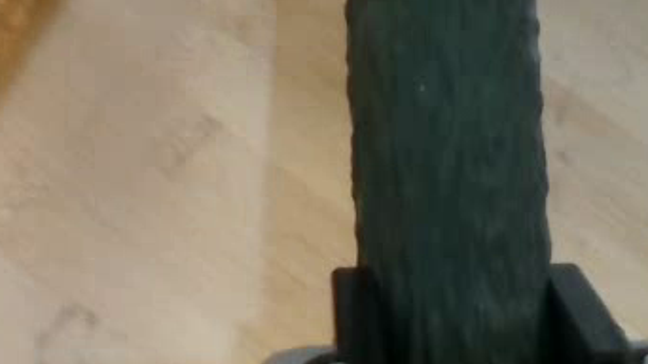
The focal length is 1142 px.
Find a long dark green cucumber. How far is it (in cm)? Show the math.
Position in the image: (447, 99)
Endpoints: (348, 101), (541, 88)
Size in the image = sqrt((541 - 348)**2 + (101 - 88)**2) = 193 px
Actual size ~ 2.9 cm
Depth = focal length * actual size / size in the image = 1142 * 2.9 / 193 = 17.2 cm
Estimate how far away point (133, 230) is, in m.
0.328
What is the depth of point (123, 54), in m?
0.348
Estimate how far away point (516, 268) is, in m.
0.161
